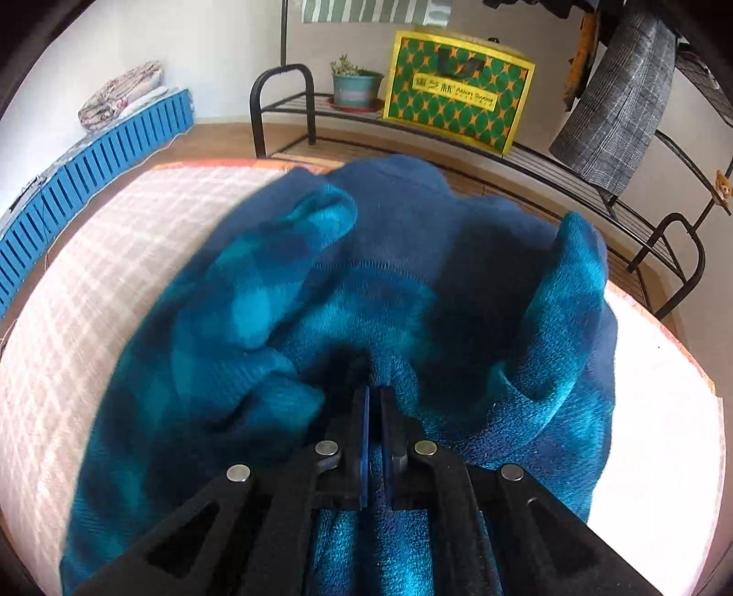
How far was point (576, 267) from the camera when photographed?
4.72 inches

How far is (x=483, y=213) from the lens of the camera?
0.703 ft

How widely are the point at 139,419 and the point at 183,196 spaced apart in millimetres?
289

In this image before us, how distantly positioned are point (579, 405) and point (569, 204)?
1080 mm

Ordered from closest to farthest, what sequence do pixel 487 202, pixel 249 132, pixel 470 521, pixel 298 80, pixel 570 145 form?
pixel 470 521 → pixel 487 202 → pixel 570 145 → pixel 298 80 → pixel 249 132

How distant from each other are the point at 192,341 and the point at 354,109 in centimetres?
80.5

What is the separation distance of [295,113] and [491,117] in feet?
1.827

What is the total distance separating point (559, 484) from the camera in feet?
0.301

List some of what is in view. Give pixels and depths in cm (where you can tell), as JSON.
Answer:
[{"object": "checked mat", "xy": [114, 238]}, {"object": "fleece", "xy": [256, 311], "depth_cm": 11.1}]

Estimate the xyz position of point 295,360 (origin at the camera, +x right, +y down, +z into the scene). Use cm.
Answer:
(-3.6, 2.0, 13.1)

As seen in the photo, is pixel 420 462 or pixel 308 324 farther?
pixel 308 324

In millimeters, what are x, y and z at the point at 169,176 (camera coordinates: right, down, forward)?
(-311, -221, 315)

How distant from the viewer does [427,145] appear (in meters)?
0.917

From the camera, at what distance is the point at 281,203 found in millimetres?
200

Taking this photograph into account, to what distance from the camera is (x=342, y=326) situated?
149 mm

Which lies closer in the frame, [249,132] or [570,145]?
[570,145]

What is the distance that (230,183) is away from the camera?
0.888 ft

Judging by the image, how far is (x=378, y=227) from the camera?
0.641 ft
